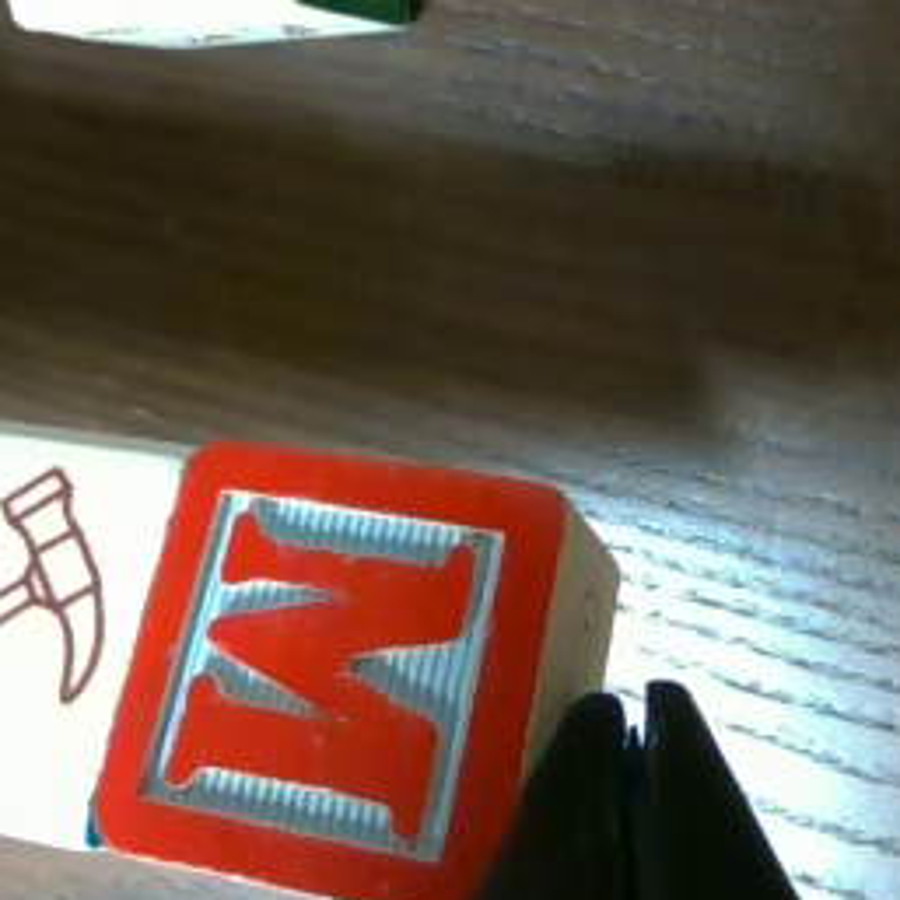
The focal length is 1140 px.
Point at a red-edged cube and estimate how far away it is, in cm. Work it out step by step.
Pixel: (376, 639)
Opposite edges: (317, 890), (407, 469)
Apparent size = √((407 − 317)² + (890 − 469)²) = 431 px
Real size ≈ 2.9 cm
Depth = focal length × real size / apparent size = 1140 × 2.9 / 431 = 7.7 cm
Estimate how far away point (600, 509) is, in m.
0.137
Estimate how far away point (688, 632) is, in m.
0.137
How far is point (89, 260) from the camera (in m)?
0.146
